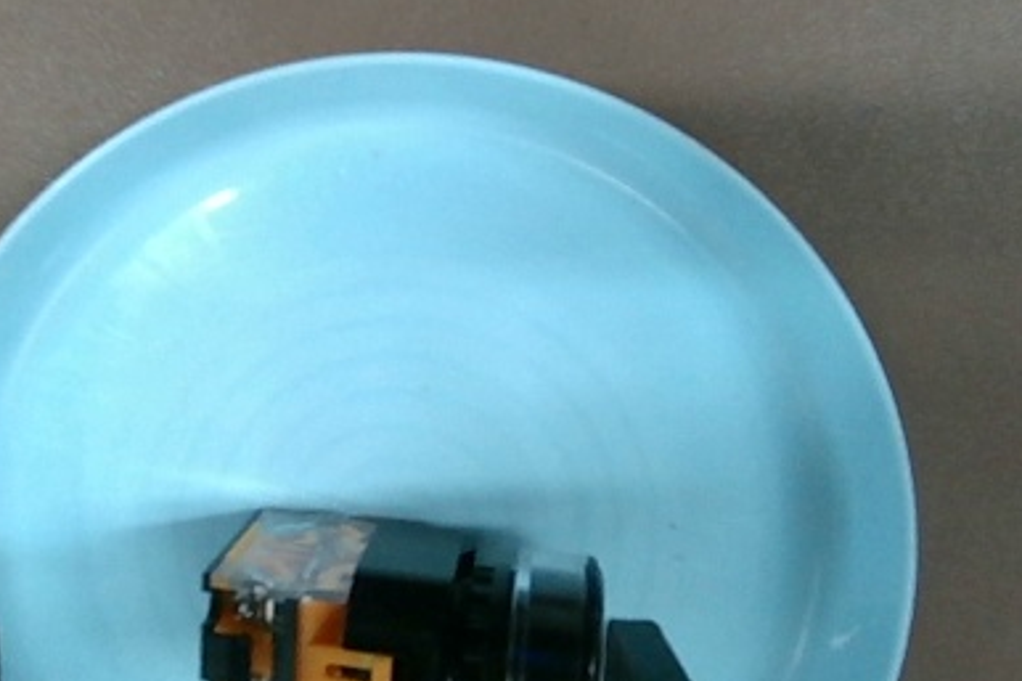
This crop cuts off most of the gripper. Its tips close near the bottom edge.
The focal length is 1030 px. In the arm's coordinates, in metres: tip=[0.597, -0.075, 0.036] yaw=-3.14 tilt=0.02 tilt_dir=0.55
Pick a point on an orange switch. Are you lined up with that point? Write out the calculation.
Orange switch: pixel (395, 639)
Spot straight below the gripper: (303, 661)
Gap right in the picture ≈ 0.015 m
Gap up in the picture ≈ 0.003 m
Picture right, in the arm's axes = (cos(yaw), sin(yaw)) = (cos(-3.14), sin(-3.14)) = (-1.000, -0.002)
Picture up, in the arm's axes = (-sin(yaw), cos(yaw)) = (0.002, -1.000)
Move = gap right × picture right + gap up × picture up = 0.015 × (-1.000, -0.002) + 0.003 × (0.002, -1.000) = (-0.015, -0.003) m
New position = tip + move = (0.597, -0.075) + (-0.015, -0.003) = (0.582, -0.078) m
Length of the move = √((-0.015)² + (-0.003)²) = 0.015 m
Lined up (within 0.02 m)? 0.015 < 0.02, so yes
